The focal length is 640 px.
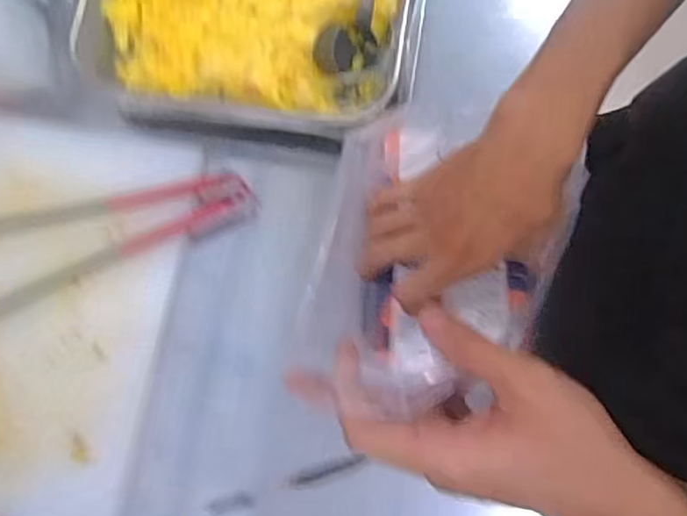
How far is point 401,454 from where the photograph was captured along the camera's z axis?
0.288 m

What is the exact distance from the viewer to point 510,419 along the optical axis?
27.8 centimetres

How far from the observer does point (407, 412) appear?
302mm

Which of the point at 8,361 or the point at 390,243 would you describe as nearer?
the point at 390,243

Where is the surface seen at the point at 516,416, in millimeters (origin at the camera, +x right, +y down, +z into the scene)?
(77, 70, 277)

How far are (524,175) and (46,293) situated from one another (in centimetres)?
43.9

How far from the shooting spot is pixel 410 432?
290 millimetres

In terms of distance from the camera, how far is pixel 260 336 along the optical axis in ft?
1.929

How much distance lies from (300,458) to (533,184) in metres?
0.332

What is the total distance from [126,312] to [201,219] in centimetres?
10.4

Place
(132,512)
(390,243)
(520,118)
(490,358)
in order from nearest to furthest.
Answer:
(490,358) → (520,118) → (390,243) → (132,512)

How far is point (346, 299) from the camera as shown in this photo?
23.53 inches

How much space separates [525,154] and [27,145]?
0.471 metres

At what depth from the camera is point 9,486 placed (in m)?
0.567

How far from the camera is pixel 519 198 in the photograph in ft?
1.225

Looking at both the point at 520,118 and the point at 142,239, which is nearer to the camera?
the point at 520,118

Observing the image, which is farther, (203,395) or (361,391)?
(203,395)

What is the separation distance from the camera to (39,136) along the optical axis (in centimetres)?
62.5

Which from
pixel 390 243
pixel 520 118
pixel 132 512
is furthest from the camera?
pixel 132 512

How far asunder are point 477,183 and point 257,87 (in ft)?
0.938

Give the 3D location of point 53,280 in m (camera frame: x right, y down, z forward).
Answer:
(-0.253, 0.018, 0.599)

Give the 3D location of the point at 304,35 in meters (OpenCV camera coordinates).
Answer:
(-0.034, -0.206, 0.588)

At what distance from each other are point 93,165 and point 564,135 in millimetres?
443
